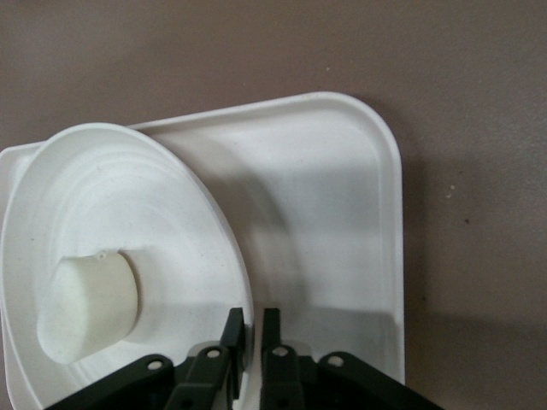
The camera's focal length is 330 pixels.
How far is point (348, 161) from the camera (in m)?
0.143
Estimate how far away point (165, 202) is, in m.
0.182
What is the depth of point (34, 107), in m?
0.249
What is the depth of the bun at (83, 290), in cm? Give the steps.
True span ≈ 5.3 cm
Endpoints: (78, 256), (94, 352)
Span in pixels = sqrt((94 - 78)^2 + (352 - 256)^2) = 97 px
Distance = focal length * true span / span in pixels = 330 * 5.3 / 97 = 18.0 cm
